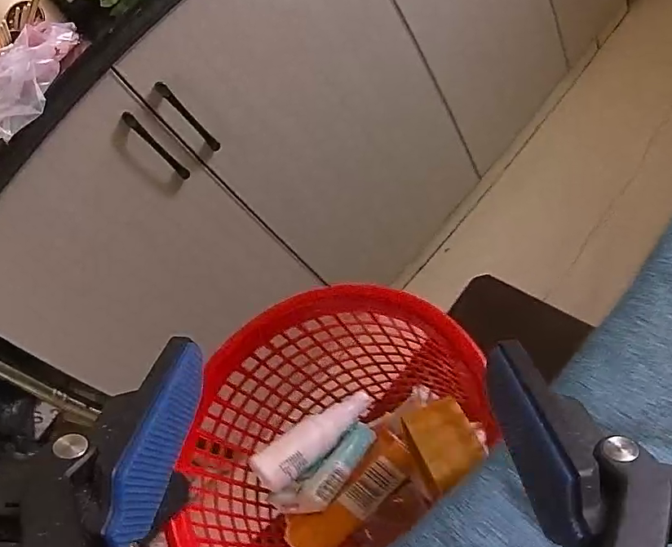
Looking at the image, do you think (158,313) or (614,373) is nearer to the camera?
(614,373)

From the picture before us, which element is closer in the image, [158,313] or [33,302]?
[33,302]

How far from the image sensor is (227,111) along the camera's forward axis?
642mm

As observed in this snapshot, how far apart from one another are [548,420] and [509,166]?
109.9 centimetres

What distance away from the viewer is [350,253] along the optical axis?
0.916 meters

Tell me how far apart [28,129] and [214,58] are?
25.7cm

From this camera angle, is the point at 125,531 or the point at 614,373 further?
the point at 614,373

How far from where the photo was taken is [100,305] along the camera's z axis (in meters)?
0.674

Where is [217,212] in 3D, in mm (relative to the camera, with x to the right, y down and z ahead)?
(-174, -87, 714)

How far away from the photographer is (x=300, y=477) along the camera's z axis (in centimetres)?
32.3

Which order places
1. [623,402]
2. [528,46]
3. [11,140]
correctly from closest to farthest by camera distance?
[623,402] < [11,140] < [528,46]

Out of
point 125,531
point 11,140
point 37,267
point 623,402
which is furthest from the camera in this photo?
point 37,267

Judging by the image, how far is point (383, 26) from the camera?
71.1cm

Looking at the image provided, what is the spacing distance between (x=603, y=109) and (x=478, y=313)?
2.889 feet

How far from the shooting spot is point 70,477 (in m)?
0.068

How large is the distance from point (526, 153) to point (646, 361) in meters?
1.051

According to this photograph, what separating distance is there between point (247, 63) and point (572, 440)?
647 mm

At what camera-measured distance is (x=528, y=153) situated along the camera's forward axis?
1.074 metres

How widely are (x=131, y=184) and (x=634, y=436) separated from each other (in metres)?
0.628

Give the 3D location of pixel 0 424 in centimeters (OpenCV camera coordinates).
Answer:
(-54.3, 26.4, 65.8)

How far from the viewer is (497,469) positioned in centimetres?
13.9

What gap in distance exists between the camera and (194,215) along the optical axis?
69.4cm

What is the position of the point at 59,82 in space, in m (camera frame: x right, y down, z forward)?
(-0.324, -0.212, 0.487)
